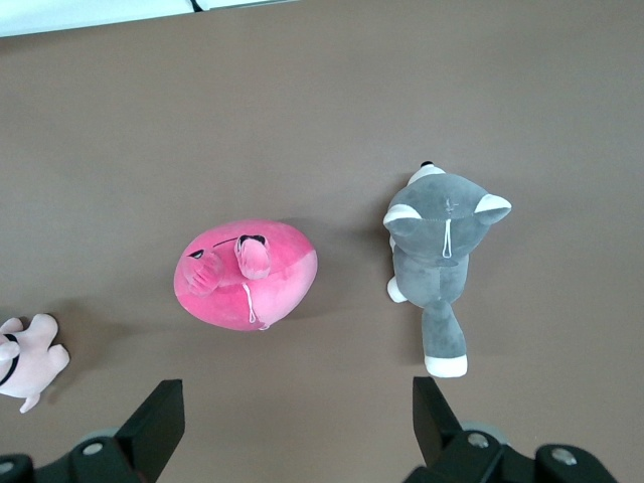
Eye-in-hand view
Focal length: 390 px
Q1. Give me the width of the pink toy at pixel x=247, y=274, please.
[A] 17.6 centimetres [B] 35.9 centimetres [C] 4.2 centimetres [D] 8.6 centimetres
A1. A

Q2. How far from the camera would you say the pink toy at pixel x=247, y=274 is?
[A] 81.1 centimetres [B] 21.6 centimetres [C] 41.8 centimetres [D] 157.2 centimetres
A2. C

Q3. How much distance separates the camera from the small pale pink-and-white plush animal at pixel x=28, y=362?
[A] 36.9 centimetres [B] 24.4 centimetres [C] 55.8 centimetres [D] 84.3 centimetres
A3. C

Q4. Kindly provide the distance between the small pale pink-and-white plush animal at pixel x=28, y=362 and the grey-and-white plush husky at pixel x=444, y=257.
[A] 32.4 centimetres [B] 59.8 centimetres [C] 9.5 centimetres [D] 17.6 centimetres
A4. B

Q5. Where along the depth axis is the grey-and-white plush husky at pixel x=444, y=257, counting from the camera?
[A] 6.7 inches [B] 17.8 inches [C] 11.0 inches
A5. B

